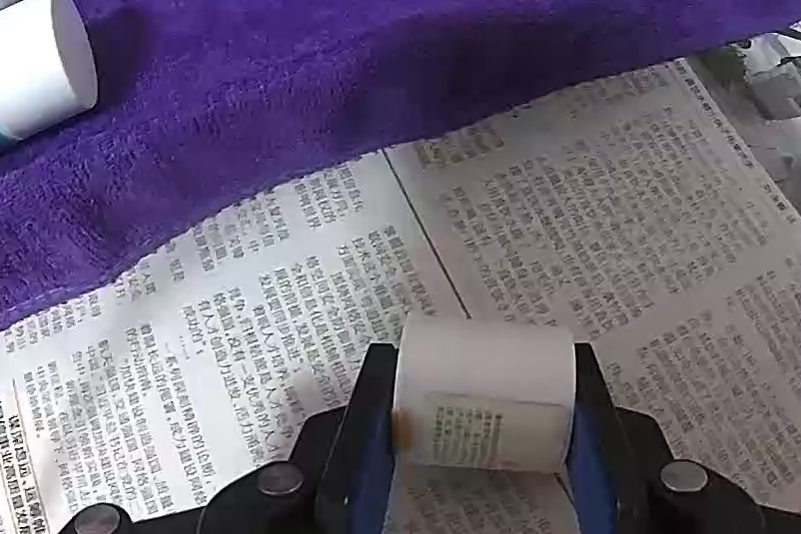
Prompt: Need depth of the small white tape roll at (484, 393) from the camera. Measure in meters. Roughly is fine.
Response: 0.10 m

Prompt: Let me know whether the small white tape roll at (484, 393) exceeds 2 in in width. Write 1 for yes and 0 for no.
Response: 0

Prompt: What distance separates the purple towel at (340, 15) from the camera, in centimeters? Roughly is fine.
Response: 17 cm

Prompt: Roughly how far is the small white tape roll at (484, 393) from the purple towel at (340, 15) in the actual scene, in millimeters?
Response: 119 mm

